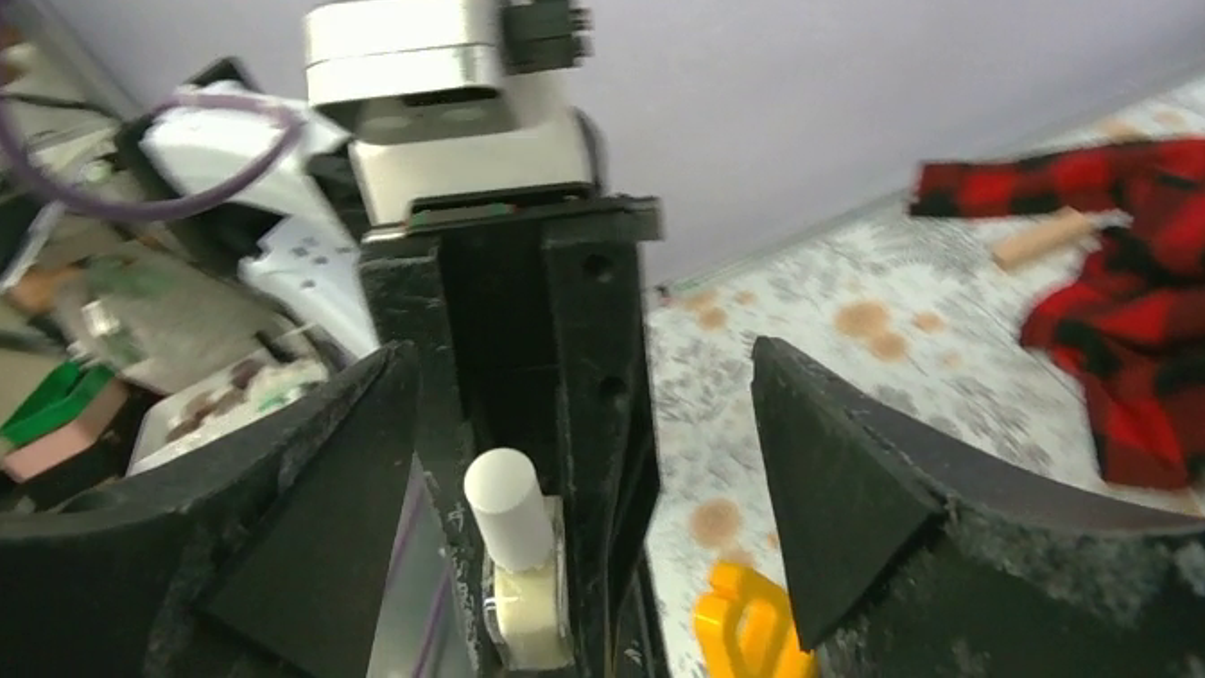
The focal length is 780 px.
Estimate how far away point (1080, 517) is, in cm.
6.3
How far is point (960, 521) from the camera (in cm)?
6.6
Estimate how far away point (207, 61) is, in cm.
71.2
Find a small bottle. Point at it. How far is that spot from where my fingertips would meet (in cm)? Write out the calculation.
Where the fingertips would meet: pixel (584, 352), depth ≈ 14.9 cm
Small bottle: pixel (520, 526), depth ≈ 17.3 cm
Forward = object depth − fingertip depth = 17.3 − 14.9 = 2.4 cm
Right of the fingertips ≈ -1.4 cm
Down from the fingertips ≈ 4.2 cm
Distance = √(forward² + right² + down²) = √(2.4² + (-1.4)² + 4.2²) = 5.0 cm
